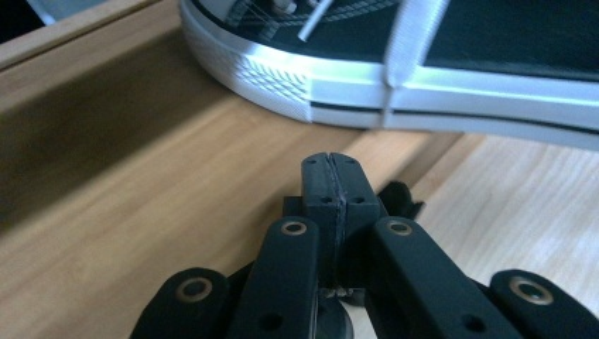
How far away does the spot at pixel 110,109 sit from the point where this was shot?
about 16.4 centimeters
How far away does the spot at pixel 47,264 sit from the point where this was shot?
about 11.6 centimeters
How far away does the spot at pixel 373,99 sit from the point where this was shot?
about 13.3 centimeters
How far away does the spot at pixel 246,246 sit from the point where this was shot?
about 11.4 centimeters
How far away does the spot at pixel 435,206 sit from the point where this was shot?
about 32.0 centimeters
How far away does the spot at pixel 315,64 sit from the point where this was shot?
about 13.3 centimeters
